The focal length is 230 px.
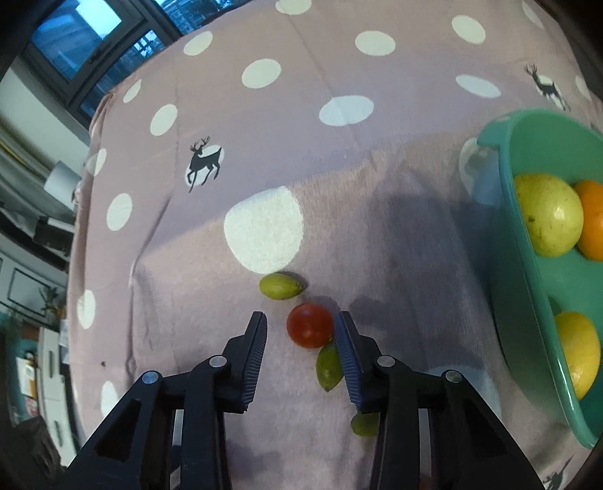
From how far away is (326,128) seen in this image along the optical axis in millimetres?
223

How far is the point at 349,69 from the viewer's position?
24.9 centimetres

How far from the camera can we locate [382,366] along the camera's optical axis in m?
0.07

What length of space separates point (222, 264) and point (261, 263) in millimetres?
37

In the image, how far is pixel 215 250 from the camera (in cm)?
18.5

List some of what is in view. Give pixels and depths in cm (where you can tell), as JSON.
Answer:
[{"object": "lemon", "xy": [579, 354]}, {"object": "pale pear-like fruit", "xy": [548, 220]}, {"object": "teal bowl", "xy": [527, 294]}, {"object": "green fruit", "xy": [280, 286], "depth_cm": 15.1}]

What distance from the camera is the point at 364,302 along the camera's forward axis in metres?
0.13

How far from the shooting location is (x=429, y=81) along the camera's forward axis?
199 mm

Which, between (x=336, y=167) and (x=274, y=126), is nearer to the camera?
(x=336, y=167)

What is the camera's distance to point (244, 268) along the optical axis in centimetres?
17.8

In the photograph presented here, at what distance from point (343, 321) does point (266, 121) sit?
0.27 metres

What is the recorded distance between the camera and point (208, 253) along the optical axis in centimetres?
18.7

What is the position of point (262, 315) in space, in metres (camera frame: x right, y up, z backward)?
(-0.018, -0.029, -0.112)

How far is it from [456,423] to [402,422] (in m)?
0.02

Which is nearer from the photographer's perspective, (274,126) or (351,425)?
(351,425)

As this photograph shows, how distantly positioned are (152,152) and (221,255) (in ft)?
0.98

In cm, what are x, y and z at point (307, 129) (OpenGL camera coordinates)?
(0.9, 14.5, -23.3)
